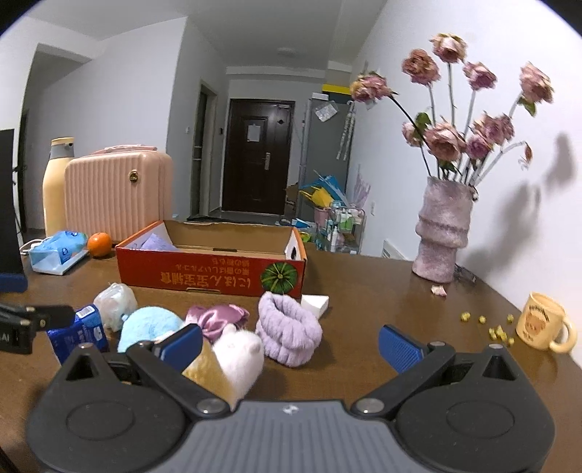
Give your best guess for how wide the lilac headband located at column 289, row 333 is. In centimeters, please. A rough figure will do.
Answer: About 8 cm across.
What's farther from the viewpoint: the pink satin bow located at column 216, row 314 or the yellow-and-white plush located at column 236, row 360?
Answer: That would be the pink satin bow.
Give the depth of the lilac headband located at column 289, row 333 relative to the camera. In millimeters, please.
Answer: 278 mm from the camera.
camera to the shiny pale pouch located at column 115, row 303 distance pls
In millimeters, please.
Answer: Around 270 mm.
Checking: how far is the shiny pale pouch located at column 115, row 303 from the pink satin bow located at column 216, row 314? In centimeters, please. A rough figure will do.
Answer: My estimate is 13 cm.
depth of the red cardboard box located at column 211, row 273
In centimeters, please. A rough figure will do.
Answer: 41 cm.
